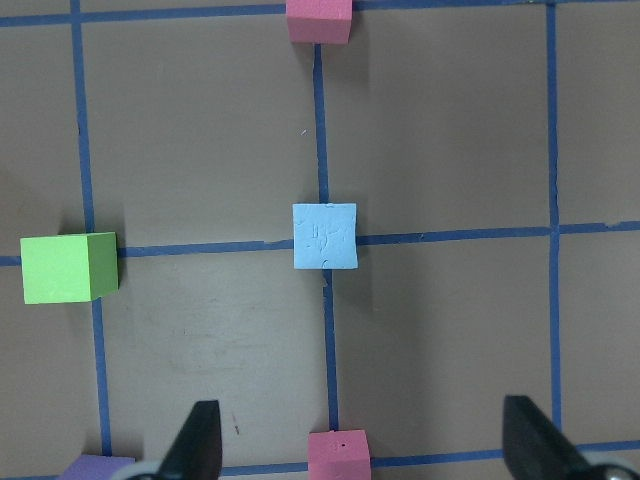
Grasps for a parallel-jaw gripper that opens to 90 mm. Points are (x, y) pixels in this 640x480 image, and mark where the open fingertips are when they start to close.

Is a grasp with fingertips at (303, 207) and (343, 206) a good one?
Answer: No

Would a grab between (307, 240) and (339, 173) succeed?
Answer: No

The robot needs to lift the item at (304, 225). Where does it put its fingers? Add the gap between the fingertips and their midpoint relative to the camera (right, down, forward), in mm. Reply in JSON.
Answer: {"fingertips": [[284, 235], [363, 234]], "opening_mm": 77, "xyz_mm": [1, -7, 450]}

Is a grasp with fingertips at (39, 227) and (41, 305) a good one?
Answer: Yes

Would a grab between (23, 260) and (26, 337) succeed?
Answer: No

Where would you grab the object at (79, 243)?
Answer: [[71, 228], [80, 303]]

